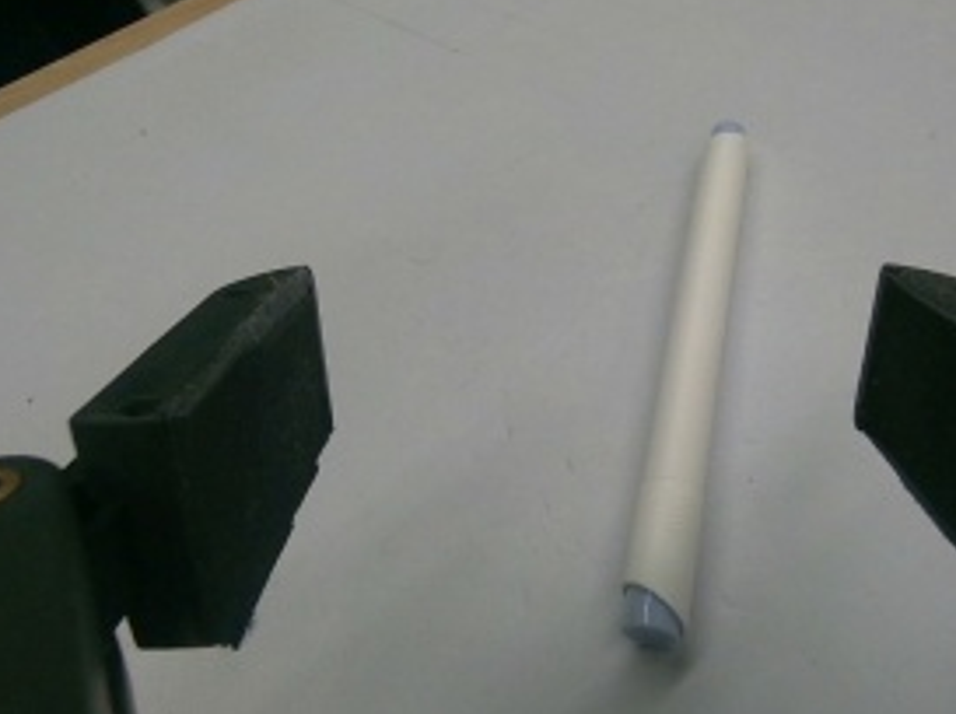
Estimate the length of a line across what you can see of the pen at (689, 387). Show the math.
Real size: about 1.2 cm
Edges: (661, 384), (717, 391)
Size in pixels = sqrt((717 - 661)^2 + (391 - 384)^2) = 56 px
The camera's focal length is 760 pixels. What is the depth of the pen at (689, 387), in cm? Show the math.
Depth = focal length * real size / size in pixels = 760 * 1.2 / 56 = 16.3 cm
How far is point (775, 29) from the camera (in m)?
0.268
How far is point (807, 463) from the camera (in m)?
0.157
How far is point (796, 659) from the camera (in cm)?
13.3
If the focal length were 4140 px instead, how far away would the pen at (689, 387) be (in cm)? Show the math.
Depth = focal length * real size / size in pixels = 4140 * 1.2 / 56 = 88.7 cm
